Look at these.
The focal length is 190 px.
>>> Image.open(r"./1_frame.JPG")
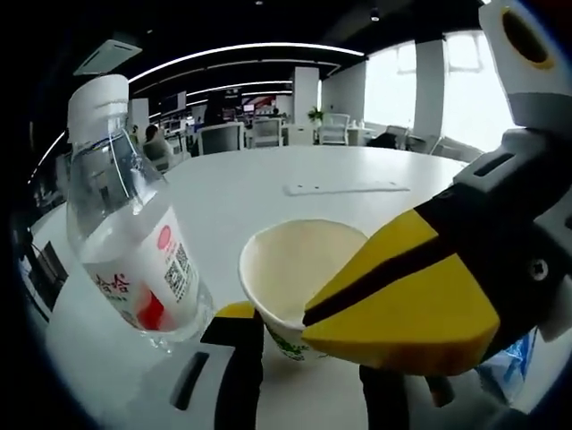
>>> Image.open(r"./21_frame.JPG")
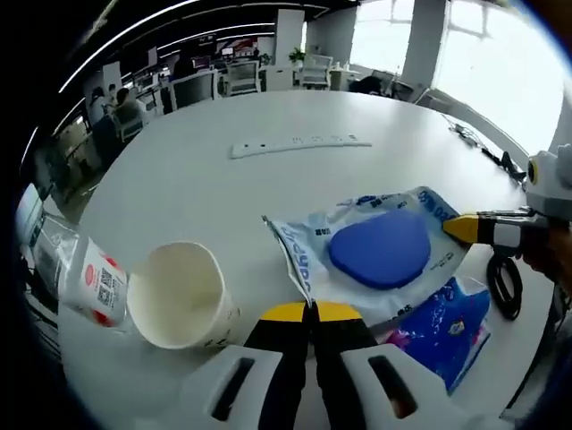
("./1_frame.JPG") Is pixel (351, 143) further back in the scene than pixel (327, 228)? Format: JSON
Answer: {"estimate": true}
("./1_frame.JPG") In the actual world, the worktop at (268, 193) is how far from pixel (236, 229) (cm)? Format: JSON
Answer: {"estimate_cm": 13.4}
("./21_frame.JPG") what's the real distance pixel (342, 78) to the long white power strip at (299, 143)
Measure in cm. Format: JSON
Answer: {"estimate_cm": 293.7}
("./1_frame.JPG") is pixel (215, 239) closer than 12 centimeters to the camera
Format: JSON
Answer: {"estimate": false}
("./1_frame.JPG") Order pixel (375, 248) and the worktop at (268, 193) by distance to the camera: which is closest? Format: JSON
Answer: {"estimate": "pixel (375, 248)"}
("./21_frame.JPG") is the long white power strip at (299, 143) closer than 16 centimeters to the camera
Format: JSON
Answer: {"estimate": false}
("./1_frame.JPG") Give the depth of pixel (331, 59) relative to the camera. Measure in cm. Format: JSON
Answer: {"estimate_cm": 364.6}
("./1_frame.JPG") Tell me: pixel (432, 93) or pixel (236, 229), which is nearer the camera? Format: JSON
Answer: {"estimate": "pixel (236, 229)"}
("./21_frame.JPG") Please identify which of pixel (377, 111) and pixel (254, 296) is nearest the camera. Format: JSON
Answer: {"estimate": "pixel (254, 296)"}
